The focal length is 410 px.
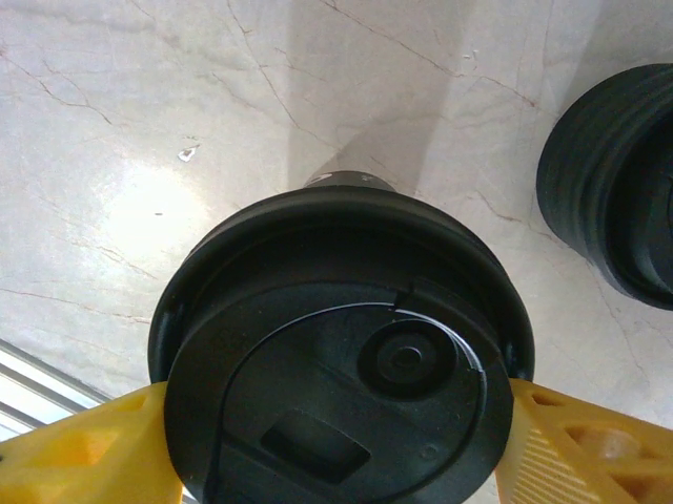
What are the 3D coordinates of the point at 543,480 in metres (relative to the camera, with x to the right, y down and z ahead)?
(0.036, 0.039, 0.069)

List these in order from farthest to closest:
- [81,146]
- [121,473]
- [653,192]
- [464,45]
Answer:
[81,146], [464,45], [653,192], [121,473]

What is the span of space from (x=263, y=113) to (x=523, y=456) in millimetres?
165

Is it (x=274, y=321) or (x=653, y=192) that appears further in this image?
(x=653, y=192)

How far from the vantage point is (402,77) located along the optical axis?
0.180 meters

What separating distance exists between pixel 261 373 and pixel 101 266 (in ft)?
0.591

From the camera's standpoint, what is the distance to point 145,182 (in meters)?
0.202

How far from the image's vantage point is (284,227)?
8.1 cm

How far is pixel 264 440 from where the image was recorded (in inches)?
3.40

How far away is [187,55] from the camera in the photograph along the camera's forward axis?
0.179 metres

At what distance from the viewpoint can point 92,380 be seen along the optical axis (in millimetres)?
252

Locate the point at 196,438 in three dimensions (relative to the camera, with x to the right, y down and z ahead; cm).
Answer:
(-2.7, 3.7, 8.3)

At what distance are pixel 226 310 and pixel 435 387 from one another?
0.043m

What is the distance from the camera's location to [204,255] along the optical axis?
0.273 ft

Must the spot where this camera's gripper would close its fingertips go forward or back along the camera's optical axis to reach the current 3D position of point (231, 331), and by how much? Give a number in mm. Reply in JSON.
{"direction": "back", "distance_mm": 18}

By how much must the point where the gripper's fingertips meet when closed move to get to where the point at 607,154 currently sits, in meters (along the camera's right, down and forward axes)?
(0.097, -0.070, 0.053)

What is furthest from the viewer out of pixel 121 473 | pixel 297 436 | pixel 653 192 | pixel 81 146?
pixel 81 146

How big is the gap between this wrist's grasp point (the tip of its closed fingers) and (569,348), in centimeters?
19.7

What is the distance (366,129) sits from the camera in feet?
0.623

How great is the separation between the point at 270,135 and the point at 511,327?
0.466 ft

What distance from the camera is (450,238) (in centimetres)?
7.9

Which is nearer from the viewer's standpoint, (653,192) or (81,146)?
(653,192)

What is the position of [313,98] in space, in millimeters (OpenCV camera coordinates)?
(-8, -70, 185)

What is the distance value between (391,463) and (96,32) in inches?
7.92

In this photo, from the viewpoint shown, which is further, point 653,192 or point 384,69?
point 384,69

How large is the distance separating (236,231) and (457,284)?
45 mm

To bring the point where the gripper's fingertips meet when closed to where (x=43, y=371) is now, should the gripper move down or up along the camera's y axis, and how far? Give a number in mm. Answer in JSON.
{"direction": "down", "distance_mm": 37}
